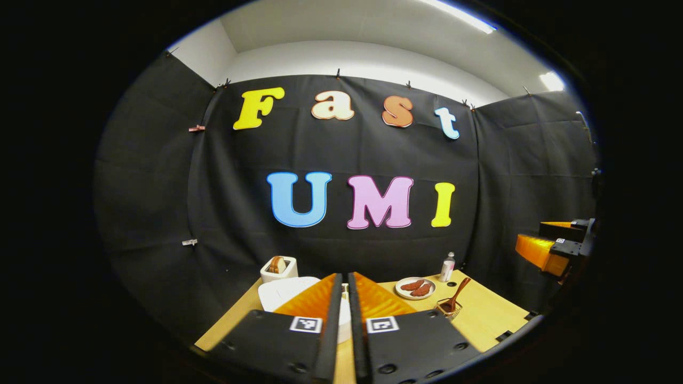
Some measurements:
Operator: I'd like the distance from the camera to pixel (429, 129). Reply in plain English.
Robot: 884 mm.
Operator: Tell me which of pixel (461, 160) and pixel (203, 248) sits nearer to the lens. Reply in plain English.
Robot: Pixel (203, 248) is the nearer one.
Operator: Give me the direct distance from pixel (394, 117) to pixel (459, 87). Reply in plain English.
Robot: They're about 927 mm apart.
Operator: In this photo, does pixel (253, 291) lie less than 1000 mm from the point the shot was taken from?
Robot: yes
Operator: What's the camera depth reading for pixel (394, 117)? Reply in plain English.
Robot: About 854 mm from the camera.
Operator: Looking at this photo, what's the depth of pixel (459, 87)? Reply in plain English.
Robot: Looks like 926 mm.
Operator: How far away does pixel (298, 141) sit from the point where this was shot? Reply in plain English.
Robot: It's about 837 mm away.
